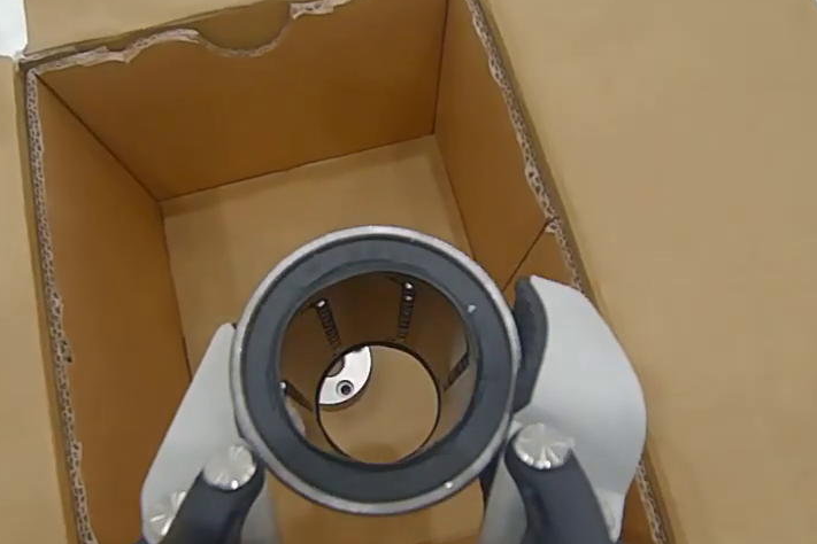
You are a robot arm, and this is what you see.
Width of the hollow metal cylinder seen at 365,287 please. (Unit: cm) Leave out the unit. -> 4.8
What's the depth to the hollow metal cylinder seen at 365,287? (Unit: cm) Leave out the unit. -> 10.5
